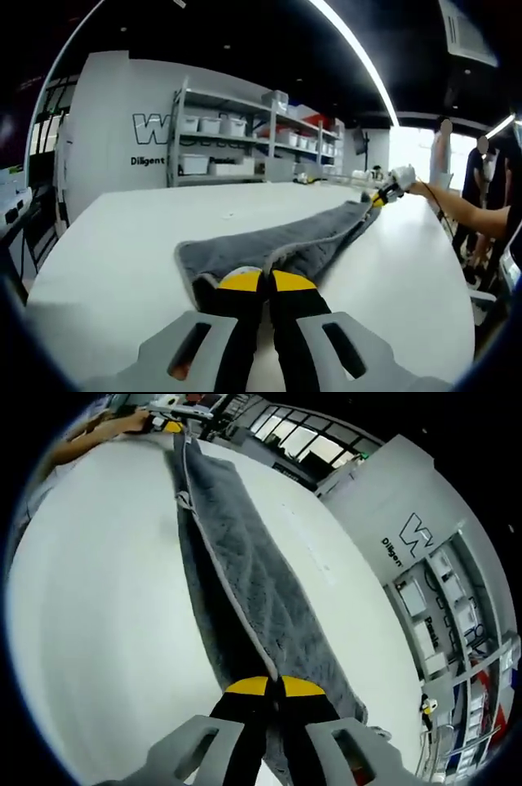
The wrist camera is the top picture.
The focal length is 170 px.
(1) How much distance separates the camera from the bench stand metal shelves at (237, 139)?
Solution: 230.6 cm
(2) What distance is the long white bench at (123, 245) from the camera at?
Solution: 23.3 cm
(3) In this picture, how far from the camera is the spot at pixel (277, 190)?
Solution: 100.9 cm
(4) What's the camera's distance to the spot at pixel (131, 284)?
Solution: 15.0 cm
(5) Which of the spot at pixel (130, 259) and the spot at pixel (125, 140) is at the greater distance from the camera?
Solution: The spot at pixel (125, 140)
(6) Say the depth of the spot at pixel (403, 134).
Solution: 435.9 cm
(7) Need depth of the spot at pixel (374, 283) from the camera.
Solution: 19.1 cm
